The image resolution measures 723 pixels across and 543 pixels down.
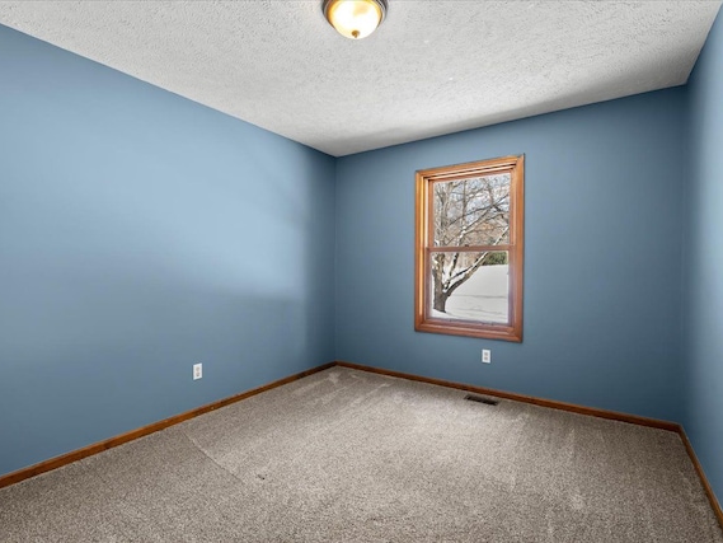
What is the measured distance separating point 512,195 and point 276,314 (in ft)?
8.01

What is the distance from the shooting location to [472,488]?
1979mm

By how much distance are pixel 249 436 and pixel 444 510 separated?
139 centimetres

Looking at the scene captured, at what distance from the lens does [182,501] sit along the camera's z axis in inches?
72.5

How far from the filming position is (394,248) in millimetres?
3978

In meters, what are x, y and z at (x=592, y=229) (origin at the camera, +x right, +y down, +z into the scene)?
(1.79, -0.33, 2.97)

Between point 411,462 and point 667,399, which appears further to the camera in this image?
point 667,399

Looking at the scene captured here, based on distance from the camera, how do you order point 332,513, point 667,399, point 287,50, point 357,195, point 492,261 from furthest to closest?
point 357,195
point 492,261
point 667,399
point 287,50
point 332,513

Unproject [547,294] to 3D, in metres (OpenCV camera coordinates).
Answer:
(1.54, 0.19, 3.17)

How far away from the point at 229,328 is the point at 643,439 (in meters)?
3.13

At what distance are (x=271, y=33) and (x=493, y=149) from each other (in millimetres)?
2155

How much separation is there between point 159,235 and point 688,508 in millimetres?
3411

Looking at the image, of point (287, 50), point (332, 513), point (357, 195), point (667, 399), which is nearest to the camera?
point (332, 513)

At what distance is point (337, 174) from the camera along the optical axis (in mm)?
4398

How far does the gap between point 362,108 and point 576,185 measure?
1807 millimetres

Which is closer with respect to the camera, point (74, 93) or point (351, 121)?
point (74, 93)

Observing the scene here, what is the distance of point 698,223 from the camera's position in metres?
2.32

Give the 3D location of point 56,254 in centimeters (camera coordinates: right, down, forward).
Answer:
(-177, -10, 215)

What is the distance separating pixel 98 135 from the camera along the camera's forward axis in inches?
92.4

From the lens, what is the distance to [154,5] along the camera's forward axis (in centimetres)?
183

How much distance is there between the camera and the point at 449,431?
2.68 m

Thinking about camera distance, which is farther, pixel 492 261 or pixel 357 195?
pixel 357 195

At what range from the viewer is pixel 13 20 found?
6.35 ft
